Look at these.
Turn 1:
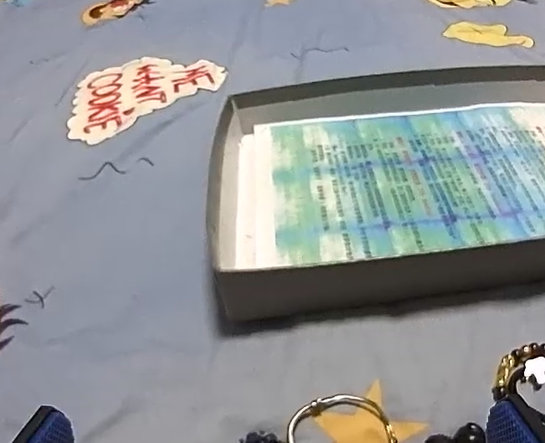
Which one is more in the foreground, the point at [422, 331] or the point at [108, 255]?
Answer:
point at [422, 331]
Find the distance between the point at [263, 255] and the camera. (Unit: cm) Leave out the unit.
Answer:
29.4
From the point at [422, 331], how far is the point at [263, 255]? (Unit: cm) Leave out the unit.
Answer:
10.1
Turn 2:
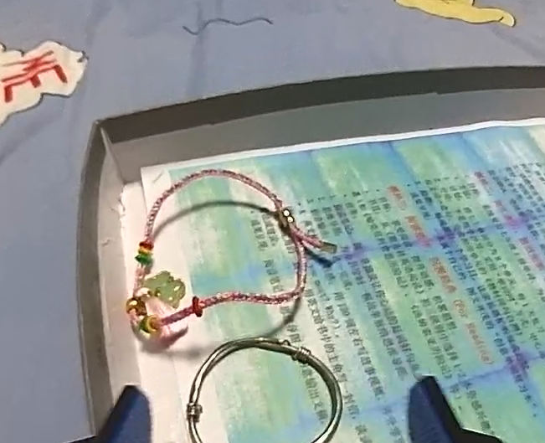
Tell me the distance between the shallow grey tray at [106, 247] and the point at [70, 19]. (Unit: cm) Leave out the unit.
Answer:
23.0
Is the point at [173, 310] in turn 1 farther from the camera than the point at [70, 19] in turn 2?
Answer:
nope
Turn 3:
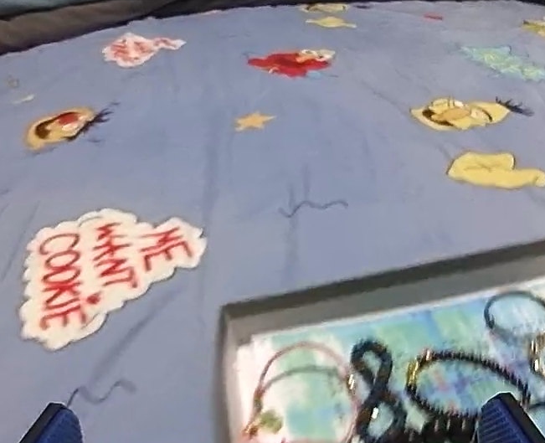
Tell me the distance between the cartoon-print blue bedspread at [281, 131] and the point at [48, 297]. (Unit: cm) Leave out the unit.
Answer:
31.1
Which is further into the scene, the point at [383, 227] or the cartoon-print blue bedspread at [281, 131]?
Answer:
cartoon-print blue bedspread at [281, 131]
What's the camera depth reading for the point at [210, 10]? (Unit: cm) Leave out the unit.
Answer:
106.6
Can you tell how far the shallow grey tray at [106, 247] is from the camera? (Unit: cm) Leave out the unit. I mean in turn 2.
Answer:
17.7
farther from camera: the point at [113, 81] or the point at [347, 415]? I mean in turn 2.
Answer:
point at [113, 81]
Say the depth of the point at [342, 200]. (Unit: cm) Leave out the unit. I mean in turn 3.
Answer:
43.9
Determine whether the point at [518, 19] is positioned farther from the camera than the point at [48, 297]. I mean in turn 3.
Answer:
yep
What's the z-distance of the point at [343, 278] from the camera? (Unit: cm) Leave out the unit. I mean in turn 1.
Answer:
23.8
